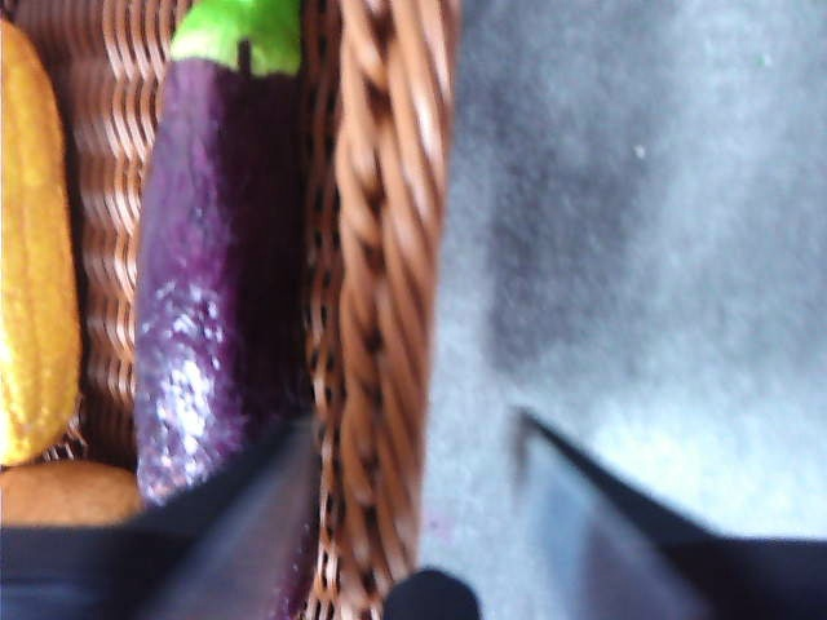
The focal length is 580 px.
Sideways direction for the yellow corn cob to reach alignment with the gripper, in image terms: right.
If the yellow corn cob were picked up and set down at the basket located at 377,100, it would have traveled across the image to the right.
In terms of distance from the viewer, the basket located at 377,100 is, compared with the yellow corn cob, closer.
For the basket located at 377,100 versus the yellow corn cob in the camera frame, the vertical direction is up.
